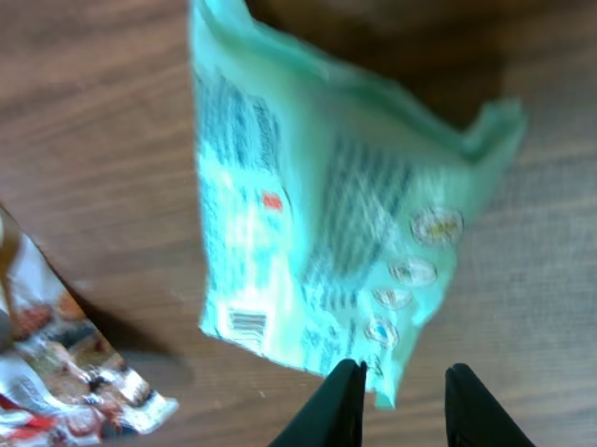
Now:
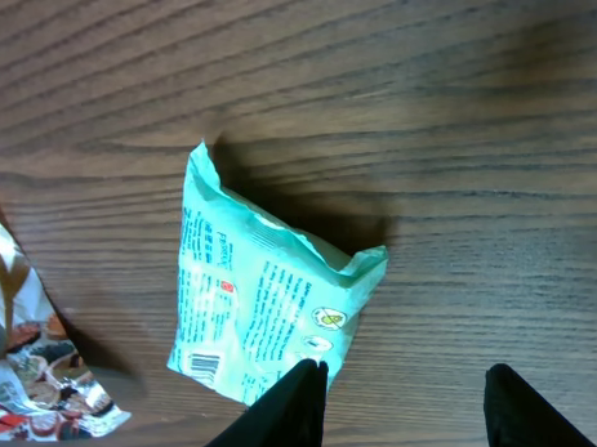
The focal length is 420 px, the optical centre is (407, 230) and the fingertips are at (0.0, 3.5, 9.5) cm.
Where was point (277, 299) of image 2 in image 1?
[356, 204]
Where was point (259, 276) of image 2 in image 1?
[326, 169]
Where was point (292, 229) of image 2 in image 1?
[376, 80]
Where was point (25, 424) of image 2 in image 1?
[59, 424]
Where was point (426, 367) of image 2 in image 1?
[555, 295]
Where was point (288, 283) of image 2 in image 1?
[374, 173]
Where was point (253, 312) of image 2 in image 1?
[317, 231]
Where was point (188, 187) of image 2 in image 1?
[198, 34]
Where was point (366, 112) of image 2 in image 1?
out of view
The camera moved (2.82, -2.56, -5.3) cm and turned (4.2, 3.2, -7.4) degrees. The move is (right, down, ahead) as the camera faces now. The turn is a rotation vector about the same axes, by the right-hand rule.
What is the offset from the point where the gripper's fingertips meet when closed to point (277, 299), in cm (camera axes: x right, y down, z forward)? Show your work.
Same point in image 1: (356, 204)
Lens distortion: small
Corrected for the turn = (356, 204) rotated by (-4.2, -3.2, 7.4) degrees = (334, 227)
Shift in y = 227 − 299 = -72 px
Pixels from centre = 227 − 230 = -3 px
Depth = (focal length × move down − pixels from centre × move ahead) ÷ shift = (420 × (-2.56) − (-3) × (-5.3)) ÷ (-72) = (-1075.2 − 15.9) ÷ (-72) = -1091.1 ÷ (-72) = 15.2 cm
Right of the camera = (x − centre x) × depth ÷ focal length = (277 − 407) × 15.2 ÷ 420 = -4.7 cm
Down from the camera = (y − centre y) × depth ÷ focal length = (299 − 230) × 15.2 ÷ 420 = 2.5 cm
Offset = (right, down, depth) − fingertips = (-4.7, 2.5, 15.2) − (0.0, 3.5, 9.5) = (-4.7, -1.0, 5.7) cm
Between the fingers? no
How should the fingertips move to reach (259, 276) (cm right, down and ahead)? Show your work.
Same point in image 1: (326, 169)
Lens distortion: small
Corrected for the turn = (326, 169) rotated by (-4.2, -3.2, 7.4) degrees = (309, 188)
Shift in y = 188 − 276 = -88 px
Pixels from centre = 188 − 230 = -42 px
Depth = (focal length × move down − pixels from centre × move ahead) ÷ shift = (420 × (-2.56) − (-42) × (-5.3)) ÷ (-88) = (-1075.2 − 222.6) ÷ (-88) = -1297.8 ÷ (-88) = 14.7 cm
Right of the camera = (x − centre x) × depth ÷ focal length = (259 − 407) × 14.7 ÷ 420 = -5.2 cm
Down from the camera = (y − centre y) × depth ÷ focal length = (276 − 230) × 14.7 ÷ 420 = 1.6 cm
Offset = (right, down, depth) − fingertips = (-5.2, 1.6, 14.7) − (0.0, 3.5, 9.5) = (-5.2, -1.9, 5.2) cm
Between the fingers? no
